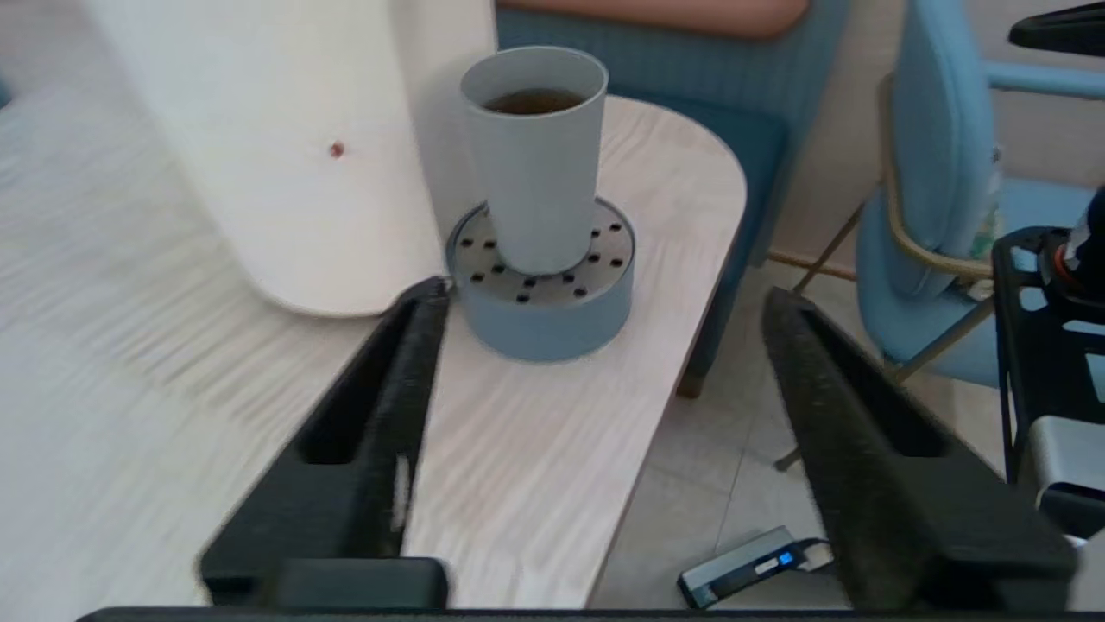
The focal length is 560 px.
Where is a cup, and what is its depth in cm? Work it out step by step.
Pixel: (535, 87)
Edges: (534, 47), (534, 274)
Span in the image = 274 − 47 = 227 px
Physical span ≈ 12.8 cm
Distance = focal length × physical span / span in the image = 560 × 12.8 / 227 = 31.6 cm
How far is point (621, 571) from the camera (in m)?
0.998
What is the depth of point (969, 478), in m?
0.077
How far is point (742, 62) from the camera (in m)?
1.166
